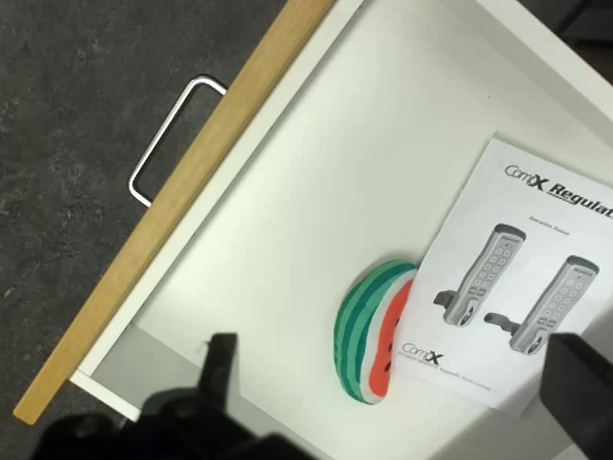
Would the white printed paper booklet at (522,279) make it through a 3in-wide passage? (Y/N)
N
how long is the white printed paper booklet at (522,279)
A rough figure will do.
8in
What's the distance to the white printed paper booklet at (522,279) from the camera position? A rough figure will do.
18in
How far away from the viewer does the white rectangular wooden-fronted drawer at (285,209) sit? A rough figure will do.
18in
